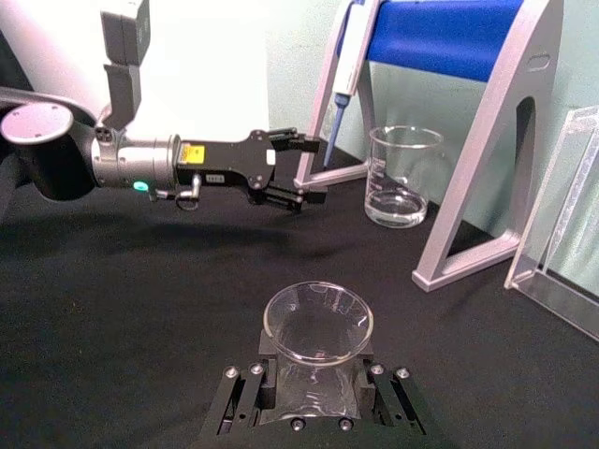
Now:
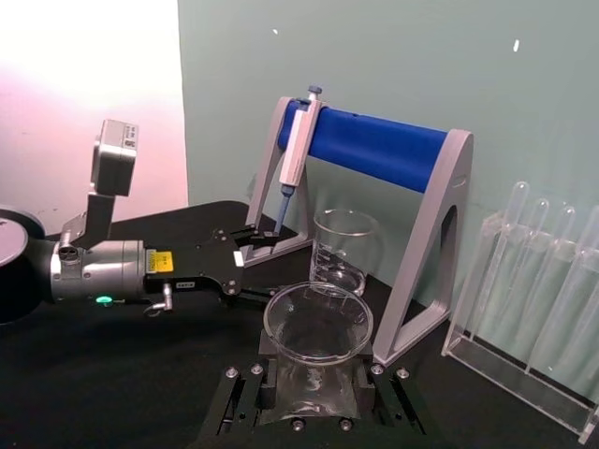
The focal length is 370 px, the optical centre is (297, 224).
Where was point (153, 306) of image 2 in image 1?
[181, 194]
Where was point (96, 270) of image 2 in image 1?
[130, 155]
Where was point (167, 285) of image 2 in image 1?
[196, 176]
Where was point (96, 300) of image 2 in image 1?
[134, 186]
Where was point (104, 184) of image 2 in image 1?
[115, 51]
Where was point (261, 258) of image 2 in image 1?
[319, 182]
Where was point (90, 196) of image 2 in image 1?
[107, 67]
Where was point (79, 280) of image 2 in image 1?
[115, 162]
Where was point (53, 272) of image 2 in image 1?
[94, 154]
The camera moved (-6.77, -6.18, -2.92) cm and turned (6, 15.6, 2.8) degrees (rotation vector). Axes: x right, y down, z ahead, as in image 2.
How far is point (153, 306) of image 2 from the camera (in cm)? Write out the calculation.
Match in image 1: (181, 194)
Lens distortion: small
With the camera's turn undone = (181, 194) rotated by (-6, -15.6, -2.8) degrees = (57, 241)
Parallax in x = 57 - 153 = -96 px
Pixels from centre = 57 - 297 = -240 px
Depth = (focal length * move right - pixels from centre * move ahead) / parallax = (370 * (-6.77) - (-240) * (-2.92)) / (-96) = (-2504.9 - 700.8) / (-96) = -3205.7 / (-96) = 33.4 cm
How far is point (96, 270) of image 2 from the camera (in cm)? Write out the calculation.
Match in image 1: (130, 155)
Lens distortion: small
With the camera's turn undone = (130, 155) rotated by (-6, -15.6, -2.8) degrees = (-11, 198)
Parallax in x = -11 - 96 = -107 px
Pixels from centre = -11 - 297 = -308 px
Depth = (focal length * move right - pixels from centre * move ahead) / parallax = (370 * (-6.77) - (-308) * (-2.92)) / (-107) = (-2504.9 - 899.36) / (-107) = -3404.26 / (-107) = 31.8 cm
